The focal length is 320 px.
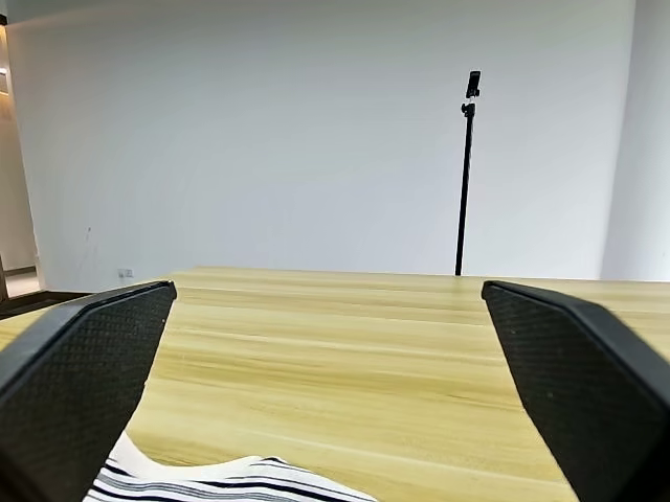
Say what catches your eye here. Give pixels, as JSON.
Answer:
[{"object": "thin black stand", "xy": [465, 177]}, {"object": "shirt", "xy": [208, 483]}]

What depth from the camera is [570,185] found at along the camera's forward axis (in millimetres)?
1766

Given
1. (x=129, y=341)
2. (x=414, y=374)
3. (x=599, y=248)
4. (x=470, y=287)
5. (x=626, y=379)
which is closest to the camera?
(x=626, y=379)

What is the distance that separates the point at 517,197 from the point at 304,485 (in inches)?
79.03

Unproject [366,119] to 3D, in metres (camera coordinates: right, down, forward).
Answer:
(0.197, -0.878, 1.871)

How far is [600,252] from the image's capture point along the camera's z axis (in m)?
1.800

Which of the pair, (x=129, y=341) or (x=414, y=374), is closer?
(x=129, y=341)

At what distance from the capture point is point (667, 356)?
0.403 m

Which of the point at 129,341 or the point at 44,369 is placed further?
the point at 129,341

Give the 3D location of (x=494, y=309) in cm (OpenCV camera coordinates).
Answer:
(4.6, 1.2, 9.2)

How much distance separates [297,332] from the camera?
0.495m

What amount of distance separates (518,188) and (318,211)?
3.840 feet

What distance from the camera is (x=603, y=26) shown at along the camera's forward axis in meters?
1.594

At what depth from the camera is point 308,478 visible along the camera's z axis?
23.0cm

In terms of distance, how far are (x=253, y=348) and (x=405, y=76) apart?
1.879 meters

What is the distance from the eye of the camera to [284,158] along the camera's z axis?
6.570 feet

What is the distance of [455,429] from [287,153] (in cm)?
195.8

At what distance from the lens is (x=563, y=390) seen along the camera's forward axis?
0.064 meters
